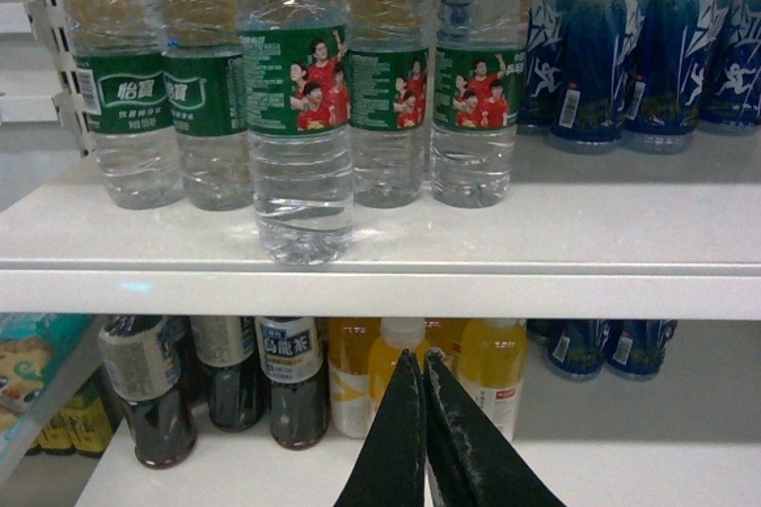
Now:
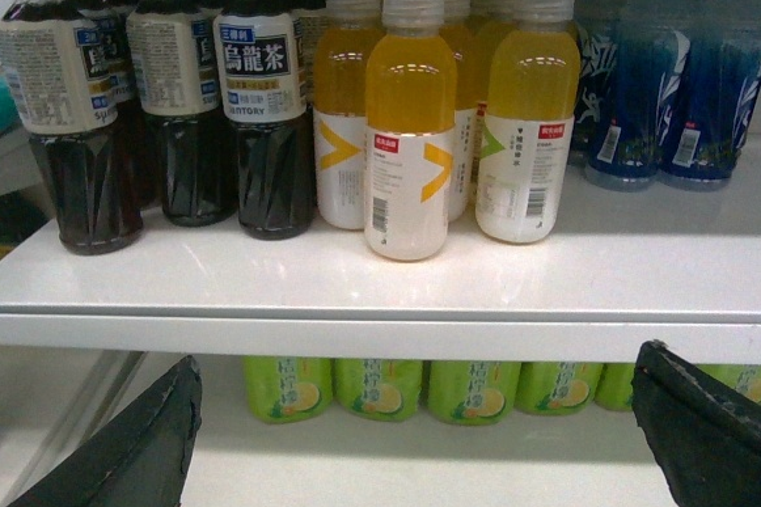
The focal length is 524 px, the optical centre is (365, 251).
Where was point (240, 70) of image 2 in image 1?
[275, 352]
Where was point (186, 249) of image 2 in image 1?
[232, 461]
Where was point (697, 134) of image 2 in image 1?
[631, 339]
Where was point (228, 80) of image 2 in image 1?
[266, 357]
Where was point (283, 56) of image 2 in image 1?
[307, 342]
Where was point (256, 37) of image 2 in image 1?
[287, 336]
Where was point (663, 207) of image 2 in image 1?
[603, 403]
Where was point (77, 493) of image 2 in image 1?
on the gripper
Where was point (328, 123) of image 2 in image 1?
[340, 377]
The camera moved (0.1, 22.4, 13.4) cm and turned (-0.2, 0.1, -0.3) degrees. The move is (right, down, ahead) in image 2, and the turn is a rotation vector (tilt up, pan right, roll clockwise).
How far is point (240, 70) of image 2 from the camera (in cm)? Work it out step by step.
Match in image 1: (275, 352)
Lens distortion: small
Without the rotation = (275, 352) rotated by (0.2, -0.1, 0.3) degrees = (274, 350)
Disparity in y = 350 - 70 = 280 px
Pixels from centre = 350 - 251 = 99 px
Depth = (focal length × move down - pixels from centre × move ahead) / disparity = (524 × 22.4 - 99 × 13.4) / 280 = (11737.6 - 1326.6) / 280 = 10411 / 280 = 37.2 cm
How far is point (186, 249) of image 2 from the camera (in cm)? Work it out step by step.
Match in image 1: (232, 461)
Lens distortion: small
Without the rotation = (232, 461) rotated by (0.2, -0.1, 0.3) degrees = (230, 458)
Disparity in y = 458 - 249 = 209 px
Pixels from centre = 458 - 251 = 207 px
Depth = (focal length × move down - pixels from centre × move ahead) / disparity = (524 × 22.4 - 207 × 13.4) / 209 = (11737.6 - 2773.8) / 209 = 8963.8 / 209 = 42.9 cm
